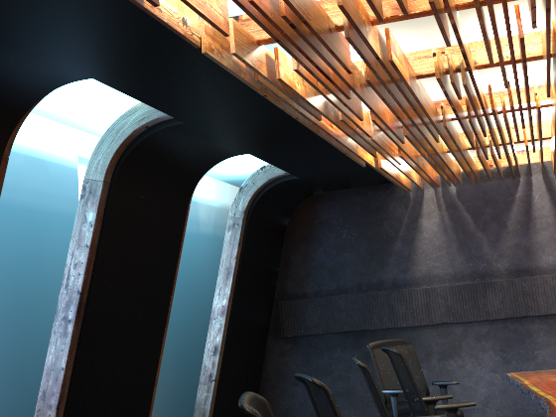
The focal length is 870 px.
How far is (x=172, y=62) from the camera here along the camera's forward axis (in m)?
5.16

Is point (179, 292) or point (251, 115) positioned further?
point (179, 292)

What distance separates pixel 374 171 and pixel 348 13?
18.9 ft

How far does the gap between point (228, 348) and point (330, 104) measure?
14.1 feet

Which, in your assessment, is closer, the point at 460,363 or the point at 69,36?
the point at 69,36

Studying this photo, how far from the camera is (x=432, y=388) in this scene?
35.4 feet

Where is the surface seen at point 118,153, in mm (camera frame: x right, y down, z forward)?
(-1253, -435, 6853)

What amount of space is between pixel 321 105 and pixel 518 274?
5266 mm

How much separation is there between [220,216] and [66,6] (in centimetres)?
864

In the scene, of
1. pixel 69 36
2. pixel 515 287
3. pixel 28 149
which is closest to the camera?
pixel 69 36

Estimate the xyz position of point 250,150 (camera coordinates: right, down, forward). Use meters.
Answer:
(-0.25, -0.54, 8.07)

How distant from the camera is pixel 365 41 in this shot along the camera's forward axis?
4697 millimetres

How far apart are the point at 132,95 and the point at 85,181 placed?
1260 millimetres

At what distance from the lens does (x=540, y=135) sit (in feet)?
26.1

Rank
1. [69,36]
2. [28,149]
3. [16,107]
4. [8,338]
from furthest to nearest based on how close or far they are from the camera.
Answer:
[28,149] > [8,338] > [16,107] > [69,36]

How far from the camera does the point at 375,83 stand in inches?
225

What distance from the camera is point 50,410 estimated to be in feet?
22.1

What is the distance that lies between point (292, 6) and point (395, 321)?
744 cm

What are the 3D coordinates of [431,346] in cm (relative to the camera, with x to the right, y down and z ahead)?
(185, 164, 1084)

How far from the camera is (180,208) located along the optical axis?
8.19m

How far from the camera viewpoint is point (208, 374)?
9.89m

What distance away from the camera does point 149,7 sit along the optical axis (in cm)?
396

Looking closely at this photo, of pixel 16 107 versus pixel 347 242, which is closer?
pixel 16 107
